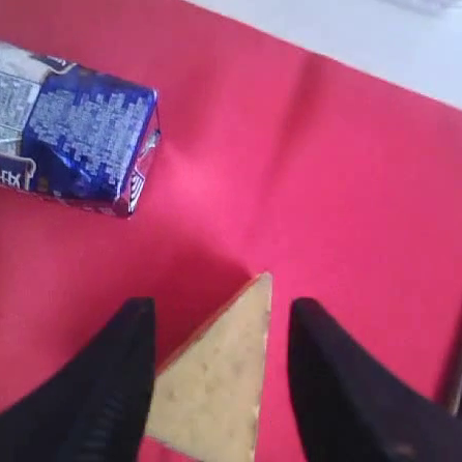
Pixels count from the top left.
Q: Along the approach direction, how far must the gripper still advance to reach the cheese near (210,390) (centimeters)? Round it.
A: 4cm from the fingertips.
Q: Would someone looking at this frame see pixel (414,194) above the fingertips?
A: Yes.
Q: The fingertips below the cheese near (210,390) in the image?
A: No.
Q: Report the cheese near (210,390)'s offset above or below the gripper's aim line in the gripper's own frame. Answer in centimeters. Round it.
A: Move the gripper 5cm down.
